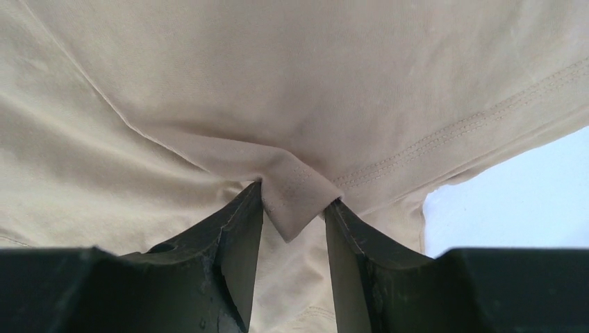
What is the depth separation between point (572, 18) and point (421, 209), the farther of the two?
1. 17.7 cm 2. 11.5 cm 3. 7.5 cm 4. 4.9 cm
4

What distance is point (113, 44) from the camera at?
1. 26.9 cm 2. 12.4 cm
2

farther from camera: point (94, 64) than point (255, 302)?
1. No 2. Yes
1

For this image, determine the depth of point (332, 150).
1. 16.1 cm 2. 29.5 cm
1

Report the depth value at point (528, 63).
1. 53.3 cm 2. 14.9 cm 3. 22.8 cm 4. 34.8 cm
2

